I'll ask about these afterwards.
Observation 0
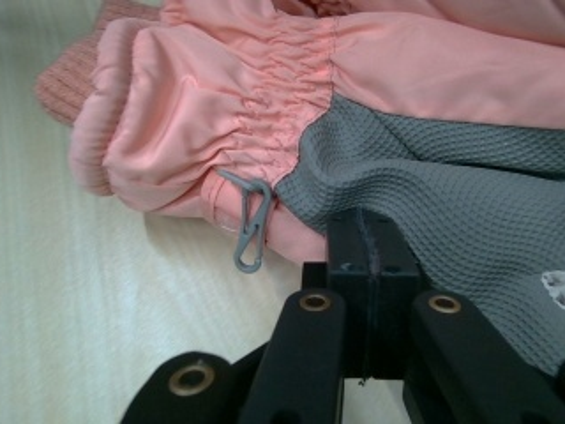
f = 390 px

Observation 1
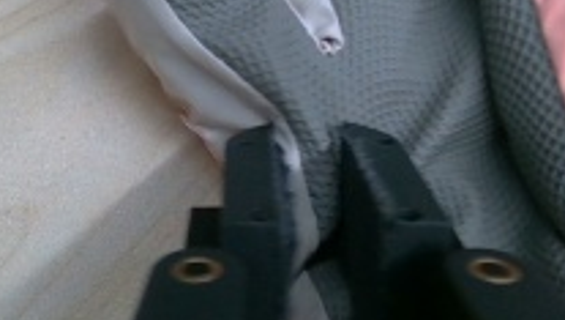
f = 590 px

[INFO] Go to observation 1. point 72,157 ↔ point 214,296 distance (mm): 58
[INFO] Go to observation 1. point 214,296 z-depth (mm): 65
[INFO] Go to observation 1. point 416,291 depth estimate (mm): 77
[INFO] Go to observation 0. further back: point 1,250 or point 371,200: point 1,250
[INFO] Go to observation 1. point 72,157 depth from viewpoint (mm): 111
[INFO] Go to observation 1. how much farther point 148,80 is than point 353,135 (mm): 25
